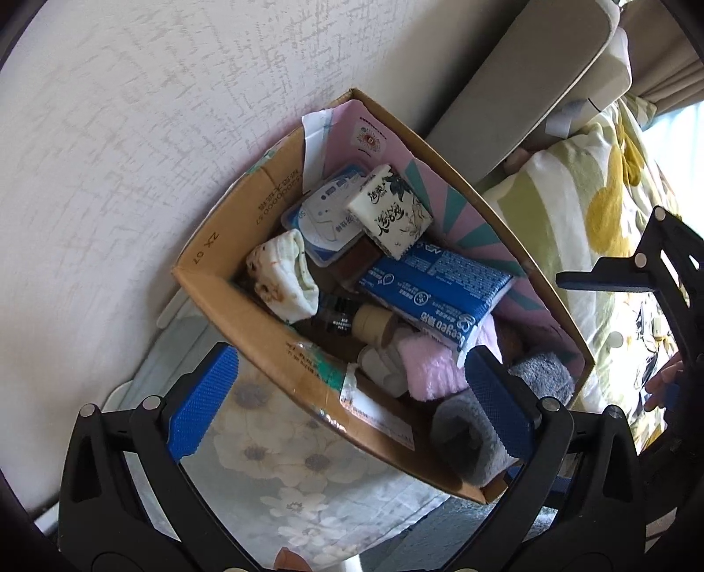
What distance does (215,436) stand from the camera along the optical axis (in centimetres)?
24.1

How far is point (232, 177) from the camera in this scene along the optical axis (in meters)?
0.16

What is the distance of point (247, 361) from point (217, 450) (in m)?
0.12

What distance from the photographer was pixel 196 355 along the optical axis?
0.794 ft

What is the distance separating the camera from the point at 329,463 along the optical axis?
0.25 m

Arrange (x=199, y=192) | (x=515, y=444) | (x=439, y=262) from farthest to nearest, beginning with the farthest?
(x=439, y=262), (x=199, y=192), (x=515, y=444)

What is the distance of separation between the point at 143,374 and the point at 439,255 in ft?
1.07

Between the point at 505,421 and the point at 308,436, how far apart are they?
0.23 m

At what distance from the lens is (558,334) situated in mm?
169

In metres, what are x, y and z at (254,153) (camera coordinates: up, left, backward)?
(0.086, 0.064, -0.161)

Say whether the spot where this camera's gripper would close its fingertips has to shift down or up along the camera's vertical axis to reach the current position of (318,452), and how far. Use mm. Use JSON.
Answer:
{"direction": "down", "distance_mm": 151}

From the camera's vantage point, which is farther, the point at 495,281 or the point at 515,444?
the point at 495,281

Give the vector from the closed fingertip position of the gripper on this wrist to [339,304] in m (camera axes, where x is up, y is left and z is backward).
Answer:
(0.015, 0.009, -0.099)

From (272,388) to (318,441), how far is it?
0.253 ft

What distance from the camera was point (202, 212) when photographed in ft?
0.54

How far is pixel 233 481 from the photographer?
0.24m

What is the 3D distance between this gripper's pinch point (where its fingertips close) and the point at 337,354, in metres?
0.13

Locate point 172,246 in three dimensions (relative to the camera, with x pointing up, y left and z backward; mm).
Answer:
(24, 125, -160)

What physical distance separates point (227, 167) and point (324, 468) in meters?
0.30

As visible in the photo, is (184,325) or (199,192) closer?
(199,192)

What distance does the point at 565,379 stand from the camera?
166 mm

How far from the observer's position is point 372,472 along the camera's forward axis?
0.825ft

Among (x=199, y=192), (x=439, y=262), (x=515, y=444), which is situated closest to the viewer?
(x=515, y=444)

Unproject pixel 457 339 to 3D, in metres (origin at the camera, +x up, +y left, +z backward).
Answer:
(-0.037, -0.069, -0.161)

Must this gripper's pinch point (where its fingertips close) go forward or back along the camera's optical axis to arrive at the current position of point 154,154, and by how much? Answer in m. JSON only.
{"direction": "back", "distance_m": 0.037}

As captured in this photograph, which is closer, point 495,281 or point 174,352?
point 495,281

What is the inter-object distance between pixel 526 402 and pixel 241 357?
0.25 m
